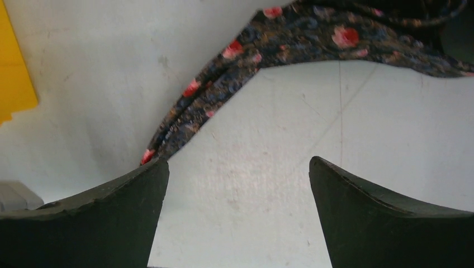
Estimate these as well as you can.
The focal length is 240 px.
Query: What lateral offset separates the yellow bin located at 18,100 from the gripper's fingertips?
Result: About 24.4 cm to the left.
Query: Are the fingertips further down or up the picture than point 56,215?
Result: In the picture, the fingertips appear further up.
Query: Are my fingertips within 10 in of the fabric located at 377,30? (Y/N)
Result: Y
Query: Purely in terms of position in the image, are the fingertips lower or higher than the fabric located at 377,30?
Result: The fingertips are lower in the image.
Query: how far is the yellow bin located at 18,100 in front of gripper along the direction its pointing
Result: The yellow bin located at 18,100 is 11.6 cm ahead.
